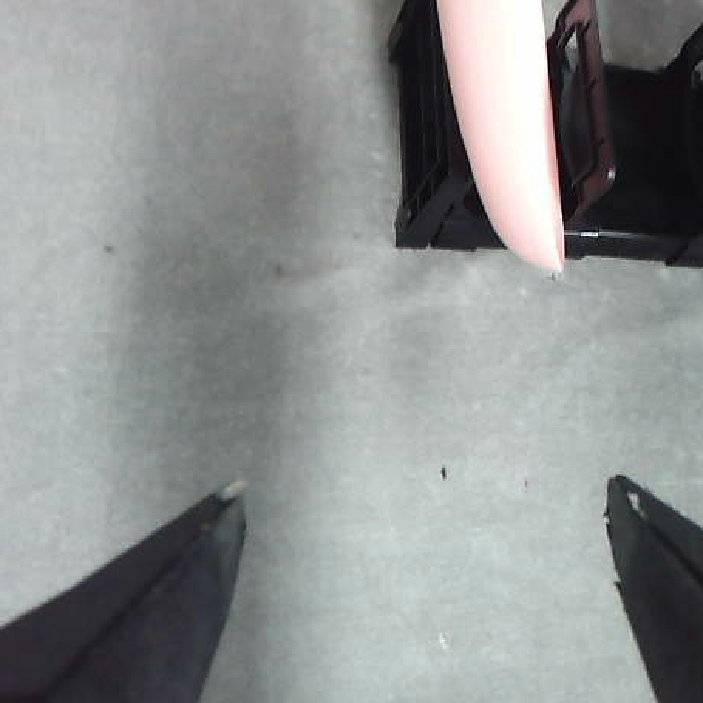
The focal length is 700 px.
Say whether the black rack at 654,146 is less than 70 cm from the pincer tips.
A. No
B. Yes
B
